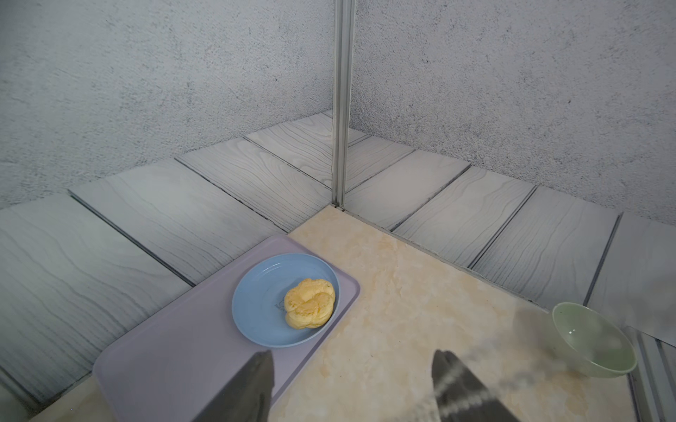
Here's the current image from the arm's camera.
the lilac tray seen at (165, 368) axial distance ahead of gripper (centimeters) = 16.4
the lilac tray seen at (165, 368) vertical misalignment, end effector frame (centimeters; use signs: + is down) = 25.6
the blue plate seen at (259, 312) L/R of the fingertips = left
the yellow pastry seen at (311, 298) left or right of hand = left
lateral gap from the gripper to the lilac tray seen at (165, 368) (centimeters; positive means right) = -27.4
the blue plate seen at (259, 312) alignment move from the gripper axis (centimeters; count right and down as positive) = [-15.7, 24.0]
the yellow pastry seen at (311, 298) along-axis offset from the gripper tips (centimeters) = 26.2
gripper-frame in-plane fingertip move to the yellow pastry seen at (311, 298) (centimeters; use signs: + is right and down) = [-6.3, 21.8]
